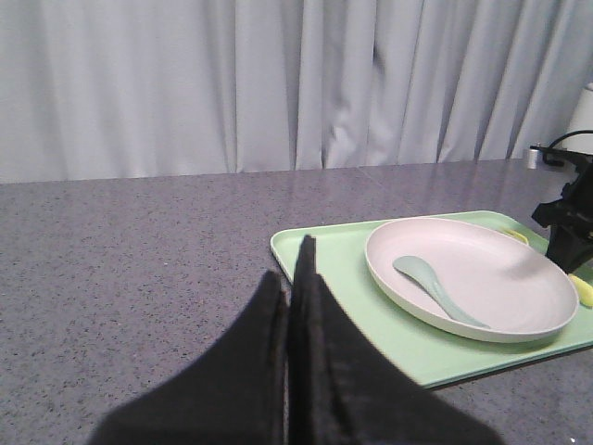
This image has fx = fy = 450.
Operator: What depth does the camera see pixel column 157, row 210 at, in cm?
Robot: 63.0 centimetres
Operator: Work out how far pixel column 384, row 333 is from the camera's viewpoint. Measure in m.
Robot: 0.437 metres
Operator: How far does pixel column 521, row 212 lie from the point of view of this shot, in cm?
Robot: 73.2 centimetres
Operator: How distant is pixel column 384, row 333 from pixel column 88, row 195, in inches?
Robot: 18.1 inches
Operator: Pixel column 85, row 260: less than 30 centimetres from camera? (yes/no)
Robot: no
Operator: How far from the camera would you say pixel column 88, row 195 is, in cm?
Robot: 65.5 centimetres
